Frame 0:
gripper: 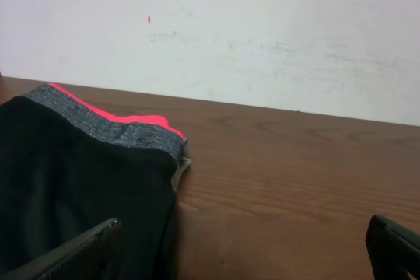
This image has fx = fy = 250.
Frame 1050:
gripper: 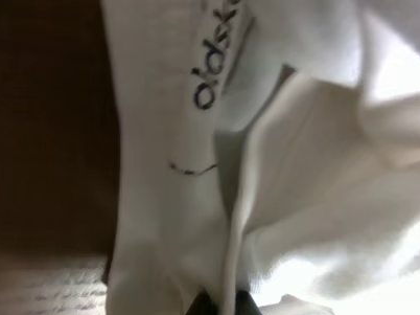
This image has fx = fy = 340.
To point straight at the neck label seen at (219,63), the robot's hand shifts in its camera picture up.
